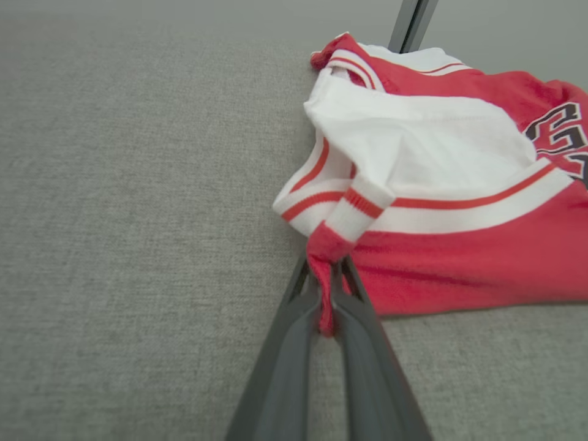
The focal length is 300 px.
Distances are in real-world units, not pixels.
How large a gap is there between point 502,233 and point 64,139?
0.21m

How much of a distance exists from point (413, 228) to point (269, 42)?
0.789ft

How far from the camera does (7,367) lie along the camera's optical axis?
96 millimetres

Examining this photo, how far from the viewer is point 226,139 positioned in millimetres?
168

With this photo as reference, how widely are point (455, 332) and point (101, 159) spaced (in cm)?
17.6

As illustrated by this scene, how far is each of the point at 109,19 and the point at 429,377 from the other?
0.35m

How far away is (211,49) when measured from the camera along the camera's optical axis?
24.9cm

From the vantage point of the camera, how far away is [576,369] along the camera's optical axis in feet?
0.35

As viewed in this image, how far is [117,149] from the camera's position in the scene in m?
0.16

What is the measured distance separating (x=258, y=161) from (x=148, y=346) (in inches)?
3.80

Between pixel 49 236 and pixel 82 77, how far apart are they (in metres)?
0.12

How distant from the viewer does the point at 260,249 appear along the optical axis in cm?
12.7

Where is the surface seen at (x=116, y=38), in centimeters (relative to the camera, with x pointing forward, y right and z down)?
(24.6, -13.5, -13.9)

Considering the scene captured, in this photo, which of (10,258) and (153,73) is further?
(153,73)

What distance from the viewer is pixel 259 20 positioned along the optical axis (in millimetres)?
573

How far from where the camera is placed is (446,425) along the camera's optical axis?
94 mm

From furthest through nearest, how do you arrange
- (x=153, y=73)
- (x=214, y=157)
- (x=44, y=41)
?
(x=44, y=41)
(x=153, y=73)
(x=214, y=157)

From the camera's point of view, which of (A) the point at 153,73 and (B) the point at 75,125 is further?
(A) the point at 153,73

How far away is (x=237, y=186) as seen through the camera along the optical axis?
14.7cm

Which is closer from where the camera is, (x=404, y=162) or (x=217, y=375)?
(x=217, y=375)

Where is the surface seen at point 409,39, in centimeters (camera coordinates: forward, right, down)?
(59.5, 23.4, -37.0)

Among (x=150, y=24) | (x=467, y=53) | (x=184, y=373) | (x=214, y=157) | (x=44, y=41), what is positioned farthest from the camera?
(x=467, y=53)

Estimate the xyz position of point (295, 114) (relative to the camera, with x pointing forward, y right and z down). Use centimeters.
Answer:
(19.1, 0.1, -6.6)
